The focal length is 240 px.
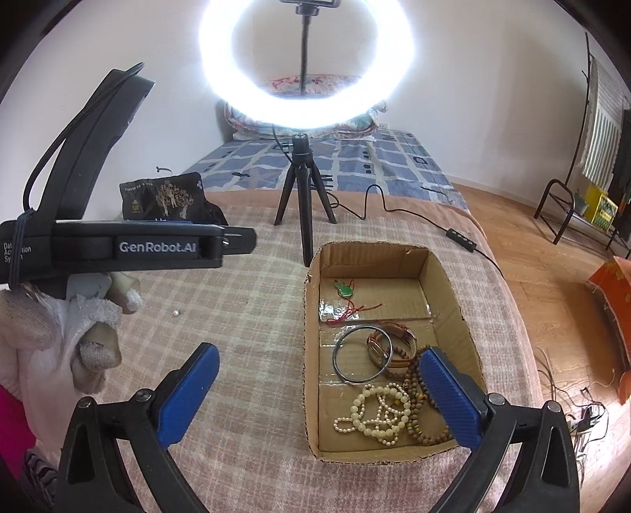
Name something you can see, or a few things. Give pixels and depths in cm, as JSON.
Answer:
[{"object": "cardboard box", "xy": [446, 284], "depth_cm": 27.8}, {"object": "cream beads", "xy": [375, 410], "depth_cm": 22.2}]

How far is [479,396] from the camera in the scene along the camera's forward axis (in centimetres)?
6.7

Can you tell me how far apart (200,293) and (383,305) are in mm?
273

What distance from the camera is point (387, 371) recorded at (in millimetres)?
252

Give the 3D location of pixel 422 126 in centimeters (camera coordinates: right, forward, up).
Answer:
(68.3, 125.5, 96.0)

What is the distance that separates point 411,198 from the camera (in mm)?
554

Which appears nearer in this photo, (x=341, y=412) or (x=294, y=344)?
(x=341, y=412)

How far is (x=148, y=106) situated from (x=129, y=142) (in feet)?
0.493

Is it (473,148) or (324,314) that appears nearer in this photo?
(324,314)

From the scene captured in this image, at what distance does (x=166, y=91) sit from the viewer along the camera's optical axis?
54.9cm

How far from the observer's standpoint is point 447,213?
517 millimetres

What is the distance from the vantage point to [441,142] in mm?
1301

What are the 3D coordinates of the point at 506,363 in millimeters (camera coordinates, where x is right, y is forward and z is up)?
(267, 248, -125)

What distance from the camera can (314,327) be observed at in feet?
0.903

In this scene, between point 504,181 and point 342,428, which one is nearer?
point 342,428

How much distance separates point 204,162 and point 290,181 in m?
0.708

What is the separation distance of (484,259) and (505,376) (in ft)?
0.798

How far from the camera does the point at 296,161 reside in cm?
34.0
